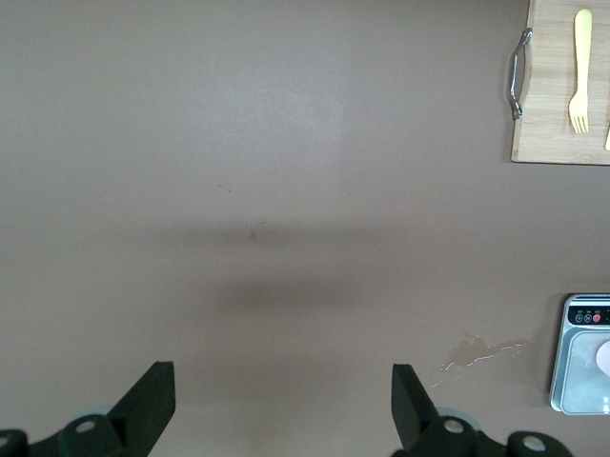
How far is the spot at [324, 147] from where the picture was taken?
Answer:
~52 cm
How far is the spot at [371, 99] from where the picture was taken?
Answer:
~51 cm
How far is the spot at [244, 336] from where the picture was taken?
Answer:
~56 cm
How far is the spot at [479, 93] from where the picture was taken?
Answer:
~52 cm
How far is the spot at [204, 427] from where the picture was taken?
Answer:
~59 cm
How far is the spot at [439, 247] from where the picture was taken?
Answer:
~56 cm
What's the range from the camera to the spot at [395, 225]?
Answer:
~55 cm
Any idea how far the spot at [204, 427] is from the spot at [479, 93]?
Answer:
~66 cm
